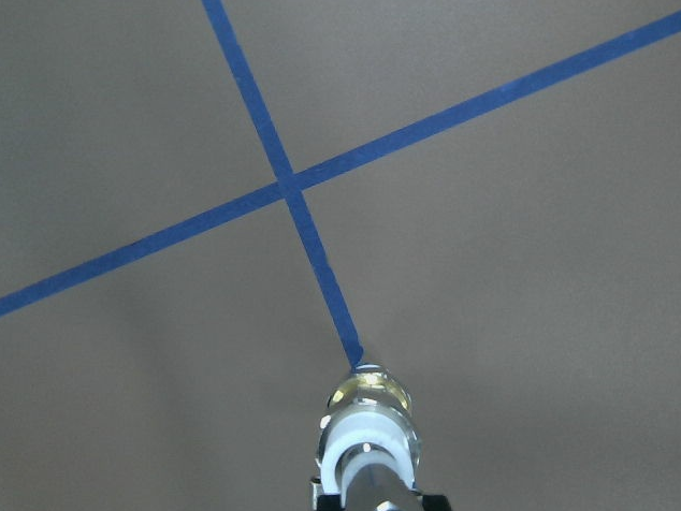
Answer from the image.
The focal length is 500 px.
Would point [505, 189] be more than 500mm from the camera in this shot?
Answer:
no
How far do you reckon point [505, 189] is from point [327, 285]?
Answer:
107mm
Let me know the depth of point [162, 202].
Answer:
278mm
